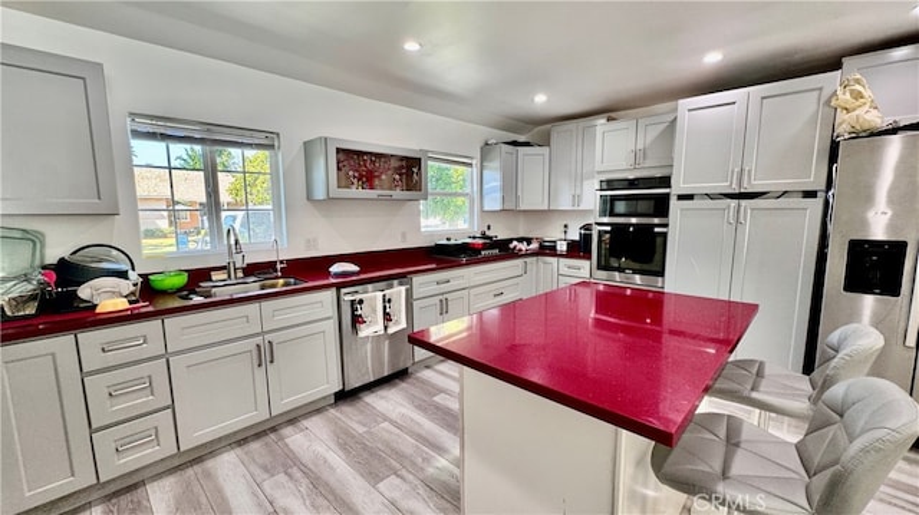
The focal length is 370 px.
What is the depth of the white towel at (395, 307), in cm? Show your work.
Opposite edges: (394, 287), (395, 332)
Physical span ≈ 33.8 cm
Span in pixels = √((395 - 394)² + (332 - 287)²) = 45 px
Depth = focal length · physical span / span in pixels = 370 · 33.8 / 45 = 277.9 cm
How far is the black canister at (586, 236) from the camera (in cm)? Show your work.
Opposite edges: (586, 223), (584, 255)
Physical span ≈ 33.9 cm
Span in pixels = √((586 - 584)² + (255 - 223)²) = 32 px
Depth = focal length · physical span / span in pixels = 370 · 33.9 / 32 = 392.0 cm
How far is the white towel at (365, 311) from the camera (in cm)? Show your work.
Opposite edges: (367, 293), (367, 336)
Physical span ≈ 31.2 cm
Span in pixels = 336 - 293 = 43 px
Depth = focal length · physical span / span in pixels = 370 · 31.2 / 43 = 268.5 cm
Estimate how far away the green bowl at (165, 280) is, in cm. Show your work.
Opposite edges: (148, 283), (188, 278)
Physical span ≈ 24.3 cm
Span in pixels = √((188 - 148)² + (283 - 278)²) = 40 px
Depth = focal length · physical span / span in pixels = 370 · 24.3 / 40 = 224.8 cm
